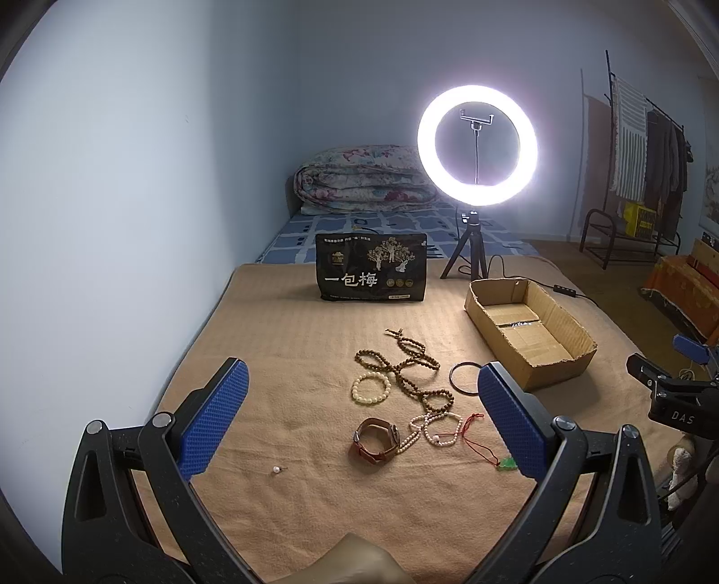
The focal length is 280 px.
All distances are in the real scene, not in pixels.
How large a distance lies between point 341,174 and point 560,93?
1869 millimetres

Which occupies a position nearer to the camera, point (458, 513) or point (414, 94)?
point (458, 513)

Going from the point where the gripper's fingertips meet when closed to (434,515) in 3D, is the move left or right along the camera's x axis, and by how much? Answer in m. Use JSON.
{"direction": "right", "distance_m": 0.082}

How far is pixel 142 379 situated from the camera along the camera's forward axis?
1.057 feet

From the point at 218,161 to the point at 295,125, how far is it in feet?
3.11

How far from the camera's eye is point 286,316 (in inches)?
22.15

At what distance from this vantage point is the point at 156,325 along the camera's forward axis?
38.1cm

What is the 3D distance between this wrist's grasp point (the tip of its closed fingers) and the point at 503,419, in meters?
0.07

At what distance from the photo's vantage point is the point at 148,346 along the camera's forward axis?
1.157ft

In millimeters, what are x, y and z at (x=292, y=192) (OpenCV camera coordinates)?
(-356, -476, 1363)

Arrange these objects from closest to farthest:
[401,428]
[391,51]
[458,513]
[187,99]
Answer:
[458,513]
[401,428]
[187,99]
[391,51]

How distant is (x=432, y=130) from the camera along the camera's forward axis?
482 mm

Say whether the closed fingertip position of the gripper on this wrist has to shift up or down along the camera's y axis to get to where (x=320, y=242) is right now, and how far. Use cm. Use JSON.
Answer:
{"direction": "up", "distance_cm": 12.2}

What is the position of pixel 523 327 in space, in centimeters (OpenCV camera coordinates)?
(32.8, 8.8, 48.7)

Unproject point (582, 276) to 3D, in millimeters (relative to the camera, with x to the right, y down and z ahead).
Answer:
(1422, -49, 1365)

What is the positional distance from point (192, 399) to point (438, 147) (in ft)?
1.88

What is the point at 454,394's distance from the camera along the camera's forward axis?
0.37m

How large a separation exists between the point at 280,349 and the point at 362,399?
18.2 centimetres

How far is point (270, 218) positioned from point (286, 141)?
477 mm

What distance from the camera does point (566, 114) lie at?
1.39 m

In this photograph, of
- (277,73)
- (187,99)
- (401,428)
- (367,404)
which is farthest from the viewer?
(277,73)

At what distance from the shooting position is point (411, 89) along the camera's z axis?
137.5 centimetres

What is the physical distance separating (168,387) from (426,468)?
42.3 cm

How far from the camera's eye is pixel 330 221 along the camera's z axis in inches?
47.07

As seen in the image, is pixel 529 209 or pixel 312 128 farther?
pixel 529 209

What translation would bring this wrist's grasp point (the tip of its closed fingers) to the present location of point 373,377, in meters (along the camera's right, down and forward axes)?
(0.019, 0.111, 0.284)

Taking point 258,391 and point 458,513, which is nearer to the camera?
point 458,513
